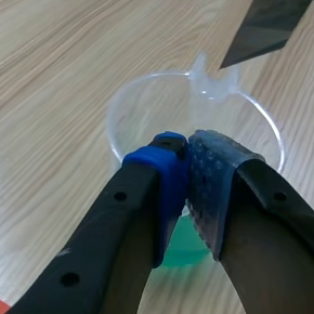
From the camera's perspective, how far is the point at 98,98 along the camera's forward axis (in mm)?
346

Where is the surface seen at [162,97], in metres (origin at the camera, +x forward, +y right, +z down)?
(0.250, 0.003, -0.036)

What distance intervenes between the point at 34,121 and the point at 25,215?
82mm

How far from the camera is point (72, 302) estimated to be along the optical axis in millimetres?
64

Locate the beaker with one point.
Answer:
[130, 98]

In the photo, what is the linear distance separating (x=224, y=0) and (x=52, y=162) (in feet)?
1.068

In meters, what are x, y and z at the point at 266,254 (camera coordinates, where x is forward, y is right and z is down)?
(0.089, 0.023, 0.020)

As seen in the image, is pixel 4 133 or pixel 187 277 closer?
pixel 187 277

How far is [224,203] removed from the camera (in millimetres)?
105

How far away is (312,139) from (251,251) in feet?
0.967

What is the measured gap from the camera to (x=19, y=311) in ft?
0.204

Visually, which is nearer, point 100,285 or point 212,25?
point 100,285

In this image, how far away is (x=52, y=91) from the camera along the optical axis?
0.341 m

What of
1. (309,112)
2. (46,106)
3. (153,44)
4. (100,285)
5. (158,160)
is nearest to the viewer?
(100,285)

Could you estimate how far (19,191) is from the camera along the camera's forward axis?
274 mm

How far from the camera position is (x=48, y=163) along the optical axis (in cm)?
29.2

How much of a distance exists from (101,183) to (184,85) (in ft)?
0.298

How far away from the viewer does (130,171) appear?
4.01 inches
